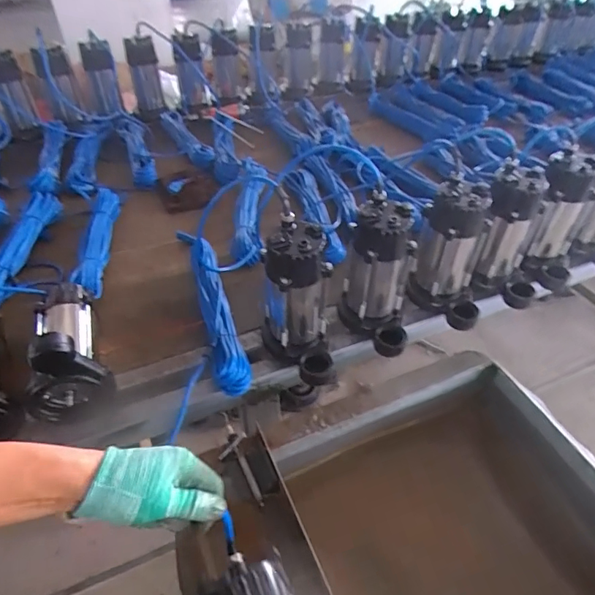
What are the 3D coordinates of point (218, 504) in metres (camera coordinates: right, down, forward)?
(-0.076, 0.201, 0.438)

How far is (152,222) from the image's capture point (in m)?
1.100

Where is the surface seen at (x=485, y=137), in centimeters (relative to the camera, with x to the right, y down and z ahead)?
(56.6, -48.3, 135.4)

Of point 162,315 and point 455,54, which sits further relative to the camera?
point 455,54

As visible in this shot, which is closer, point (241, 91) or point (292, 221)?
point (292, 221)

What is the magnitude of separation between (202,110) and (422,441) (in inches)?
44.24

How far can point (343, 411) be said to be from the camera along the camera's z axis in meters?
0.722

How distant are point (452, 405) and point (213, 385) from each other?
42.6 centimetres

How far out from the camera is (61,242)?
112.2 cm

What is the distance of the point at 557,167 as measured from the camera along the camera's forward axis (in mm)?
826

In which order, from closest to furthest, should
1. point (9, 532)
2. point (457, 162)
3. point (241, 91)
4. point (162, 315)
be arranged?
point (457, 162), point (162, 315), point (9, 532), point (241, 91)

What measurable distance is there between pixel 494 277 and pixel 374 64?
3.501ft

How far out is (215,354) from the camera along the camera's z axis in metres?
0.755

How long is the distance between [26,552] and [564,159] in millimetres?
1632

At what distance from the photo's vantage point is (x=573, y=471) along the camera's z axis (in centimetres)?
67.6

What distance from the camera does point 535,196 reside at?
0.763 m

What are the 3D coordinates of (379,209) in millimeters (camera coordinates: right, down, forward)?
(127, -137, 702)

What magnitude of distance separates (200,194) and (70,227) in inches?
13.50

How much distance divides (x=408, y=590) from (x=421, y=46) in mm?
1662

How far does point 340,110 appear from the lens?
139.8cm

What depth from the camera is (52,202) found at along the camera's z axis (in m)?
1.112

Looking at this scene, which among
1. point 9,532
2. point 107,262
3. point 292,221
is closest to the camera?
point 292,221

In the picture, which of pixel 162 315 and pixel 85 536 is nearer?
pixel 162 315
